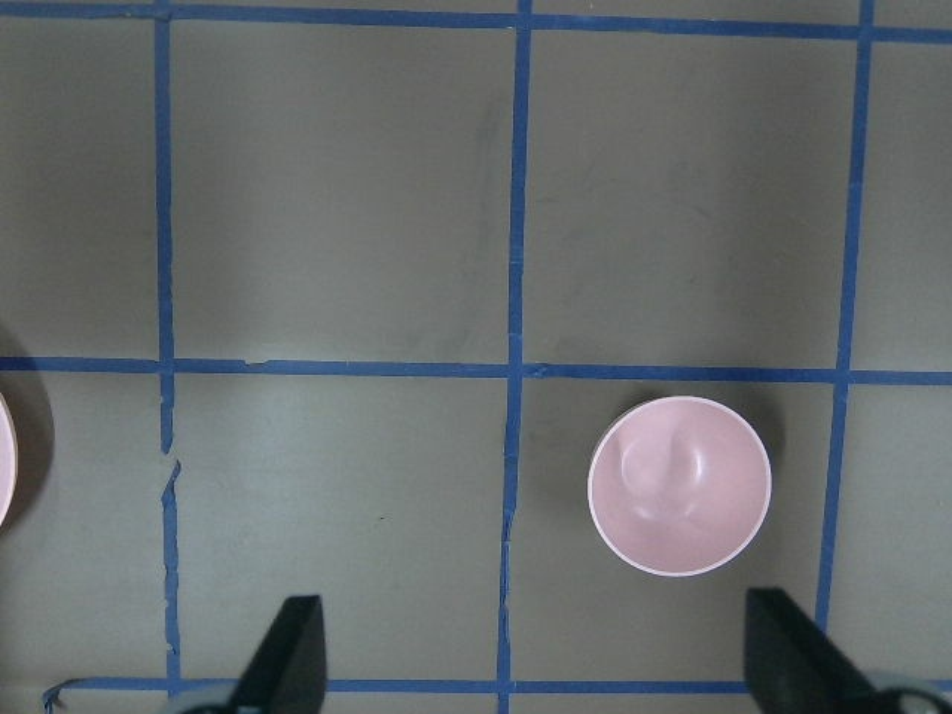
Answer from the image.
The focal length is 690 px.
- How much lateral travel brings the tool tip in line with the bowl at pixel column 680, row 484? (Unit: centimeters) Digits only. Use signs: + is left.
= -13.0
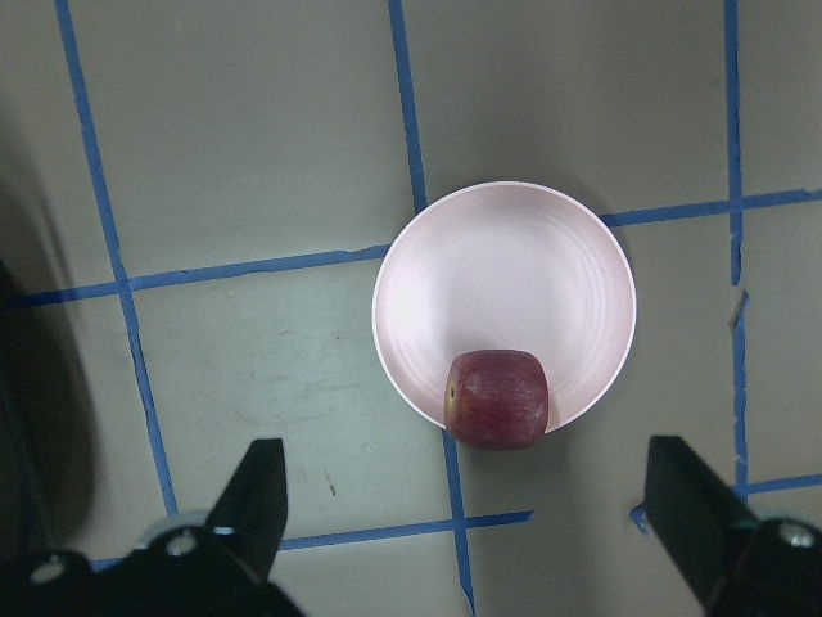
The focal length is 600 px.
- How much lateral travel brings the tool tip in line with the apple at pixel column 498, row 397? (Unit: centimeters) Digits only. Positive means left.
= -3.5
